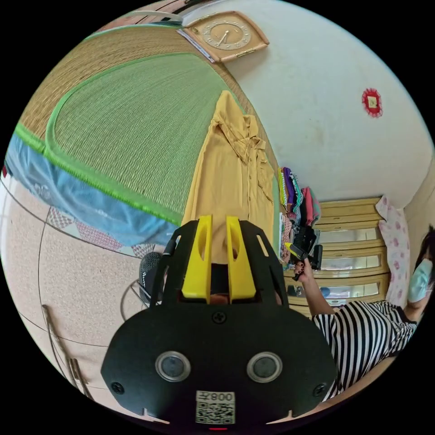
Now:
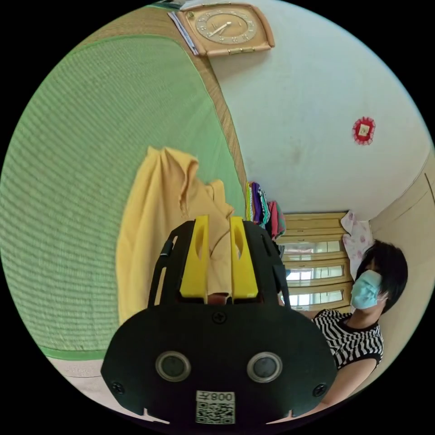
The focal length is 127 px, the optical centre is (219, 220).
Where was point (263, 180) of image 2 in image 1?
[294, 164]
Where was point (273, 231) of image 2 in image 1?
[308, 216]
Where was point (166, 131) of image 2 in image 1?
[208, 115]
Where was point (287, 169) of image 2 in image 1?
[314, 151]
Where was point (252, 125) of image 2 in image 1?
[273, 113]
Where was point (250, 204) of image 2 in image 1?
[283, 188]
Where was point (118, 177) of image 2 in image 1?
[186, 132]
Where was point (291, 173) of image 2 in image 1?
[318, 156]
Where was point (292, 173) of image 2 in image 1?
[319, 155]
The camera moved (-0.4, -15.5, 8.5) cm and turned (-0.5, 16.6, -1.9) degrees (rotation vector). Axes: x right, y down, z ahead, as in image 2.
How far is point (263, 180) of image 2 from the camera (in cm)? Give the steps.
In image 1: (294, 164)
Lens distortion: too large to triangulate
Depth by eye ≈ 122.5 cm
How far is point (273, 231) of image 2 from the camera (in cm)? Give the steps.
In image 1: (308, 216)
Lens distortion: too large to triangulate
Depth by eye ≈ 136.8 cm
